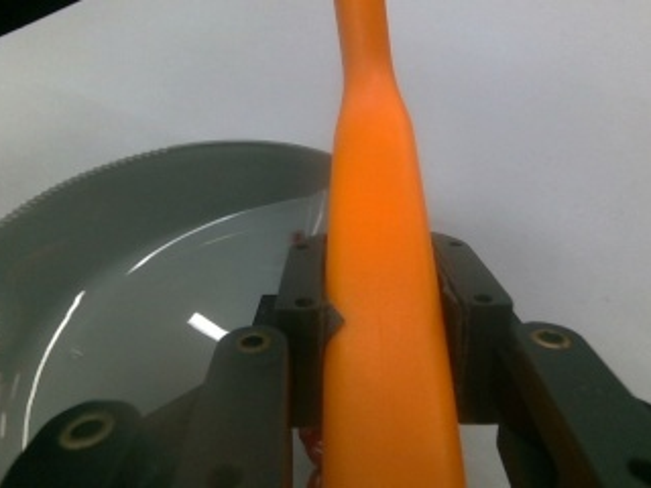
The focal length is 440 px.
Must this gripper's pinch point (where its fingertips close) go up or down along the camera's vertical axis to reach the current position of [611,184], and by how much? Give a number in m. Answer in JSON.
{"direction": "up", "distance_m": 0.032}

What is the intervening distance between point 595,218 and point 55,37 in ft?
1.287

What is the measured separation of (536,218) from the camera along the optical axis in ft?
0.583

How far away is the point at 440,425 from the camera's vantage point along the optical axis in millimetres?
70

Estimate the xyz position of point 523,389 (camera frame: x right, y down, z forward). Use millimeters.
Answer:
(29, 21, 63)

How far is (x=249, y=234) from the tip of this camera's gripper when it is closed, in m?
0.091

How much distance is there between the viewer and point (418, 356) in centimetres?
7.6

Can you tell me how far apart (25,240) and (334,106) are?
0.160m

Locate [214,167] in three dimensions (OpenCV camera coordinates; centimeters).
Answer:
(-4.8, -3.3, 19.2)

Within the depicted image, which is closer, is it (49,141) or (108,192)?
(108,192)

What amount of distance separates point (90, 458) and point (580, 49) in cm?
30.1

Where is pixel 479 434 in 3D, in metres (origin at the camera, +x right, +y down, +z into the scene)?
(0.040, 0.049, 0.113)

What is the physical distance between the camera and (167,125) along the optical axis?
0.252 metres

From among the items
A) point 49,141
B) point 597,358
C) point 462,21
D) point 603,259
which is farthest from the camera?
point 462,21

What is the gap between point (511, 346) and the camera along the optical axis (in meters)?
0.070

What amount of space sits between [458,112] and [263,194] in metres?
0.112

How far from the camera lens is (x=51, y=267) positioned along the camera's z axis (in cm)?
17.1

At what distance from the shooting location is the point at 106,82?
29.2cm

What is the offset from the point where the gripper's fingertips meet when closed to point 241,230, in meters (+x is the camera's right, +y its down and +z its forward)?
(-0.048, -0.012, 0.081)

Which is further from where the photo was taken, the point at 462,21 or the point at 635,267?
the point at 462,21

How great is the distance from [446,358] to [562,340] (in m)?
0.019

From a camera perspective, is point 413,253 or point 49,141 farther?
point 49,141

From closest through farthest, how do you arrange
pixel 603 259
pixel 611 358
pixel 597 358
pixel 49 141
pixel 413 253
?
1. pixel 597 358
2. pixel 413 253
3. pixel 611 358
4. pixel 603 259
5. pixel 49 141

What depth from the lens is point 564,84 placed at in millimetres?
234

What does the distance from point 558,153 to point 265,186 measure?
13.5 cm

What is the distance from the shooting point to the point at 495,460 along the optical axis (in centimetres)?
11.1

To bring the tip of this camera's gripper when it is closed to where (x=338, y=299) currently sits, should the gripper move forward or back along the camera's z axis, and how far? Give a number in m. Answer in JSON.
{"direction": "back", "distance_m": 0.027}
